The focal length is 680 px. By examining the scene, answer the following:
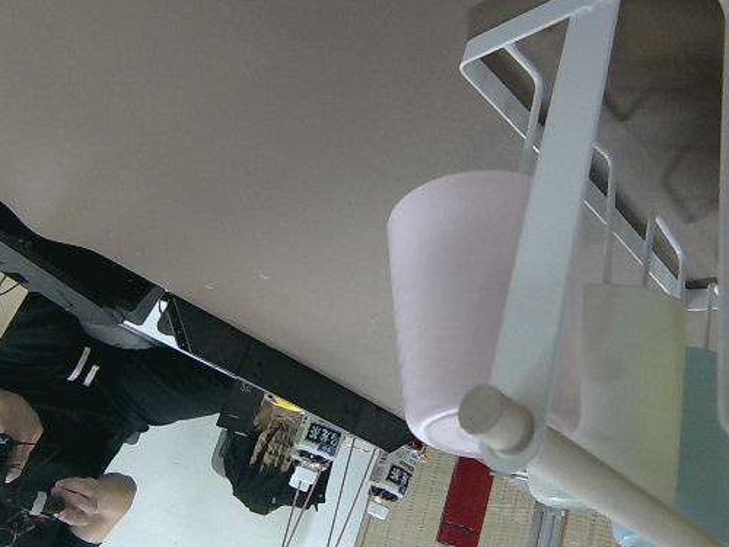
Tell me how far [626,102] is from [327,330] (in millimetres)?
455

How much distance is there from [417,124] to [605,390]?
0.167 meters

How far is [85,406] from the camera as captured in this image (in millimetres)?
1640

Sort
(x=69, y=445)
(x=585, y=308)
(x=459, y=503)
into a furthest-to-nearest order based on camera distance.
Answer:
(x=69, y=445)
(x=459, y=503)
(x=585, y=308)

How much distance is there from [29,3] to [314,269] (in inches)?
11.07

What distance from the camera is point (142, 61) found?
0.379m

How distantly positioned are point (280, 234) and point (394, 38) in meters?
0.248

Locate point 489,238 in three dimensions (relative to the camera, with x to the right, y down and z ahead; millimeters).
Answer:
(41, -12, 221)

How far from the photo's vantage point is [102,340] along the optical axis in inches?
65.26

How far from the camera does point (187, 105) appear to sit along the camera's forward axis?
406 mm

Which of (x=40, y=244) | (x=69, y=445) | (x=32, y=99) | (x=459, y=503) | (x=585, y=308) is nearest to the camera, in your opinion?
(x=585, y=308)

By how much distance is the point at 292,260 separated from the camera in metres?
0.564

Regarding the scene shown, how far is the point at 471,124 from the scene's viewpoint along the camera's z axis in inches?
13.26

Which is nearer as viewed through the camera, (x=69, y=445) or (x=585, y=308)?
(x=585, y=308)

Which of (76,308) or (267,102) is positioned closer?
(267,102)

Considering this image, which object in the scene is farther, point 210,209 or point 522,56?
point 210,209

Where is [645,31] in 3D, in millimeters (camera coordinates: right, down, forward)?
(108, -93, 254)

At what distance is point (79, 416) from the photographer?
1645 mm

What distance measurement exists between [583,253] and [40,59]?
0.350 meters

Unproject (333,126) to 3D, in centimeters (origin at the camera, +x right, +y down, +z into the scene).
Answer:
(-1.7, -8.2, 37.7)

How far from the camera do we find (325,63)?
331 millimetres

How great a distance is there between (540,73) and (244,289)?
44.6cm

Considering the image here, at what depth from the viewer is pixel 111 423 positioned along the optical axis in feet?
5.520
